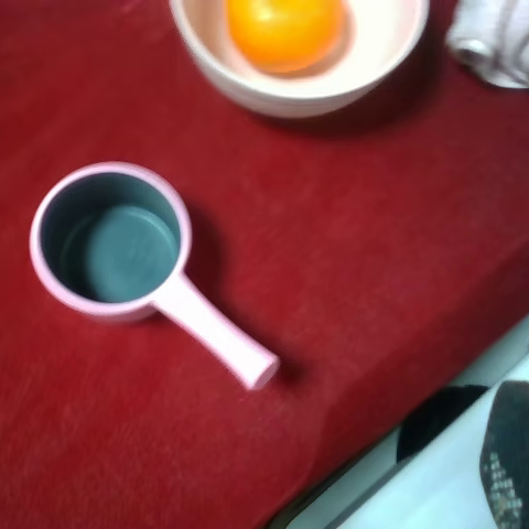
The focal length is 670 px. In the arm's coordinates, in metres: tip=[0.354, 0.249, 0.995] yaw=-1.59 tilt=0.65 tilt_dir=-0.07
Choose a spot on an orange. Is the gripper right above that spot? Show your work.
Orange: pixel (283, 35)
Where the gripper would land: (174, 433)
Error right in the picture ≈ 0.066 m
Error up in the picture ≈ 0.235 m
Picture right, in the arm's axes = (cos(yaw), sin(yaw)) = (cos(-1.59), sin(-1.59)) = (-0.019, -1.000)
Picture up, in the arm's axes = (-sin(yaw), cos(yaw)) = (1.000, -0.019)
Move = error right · picture right + error up · picture up = 0.066 · (-0.019, -1.000) + 0.235 · (1.000, -0.019) = (0.234, -0.070) m
Target = tip + move = (0.354, 0.249) + (0.234, -0.070) = (0.588, 0.179) m
Distance to move = √(0.234² + (-0.070)²) = 0.244 m
Lined up (within 0.02 m)? 0.244 ≥ 0.02, so no
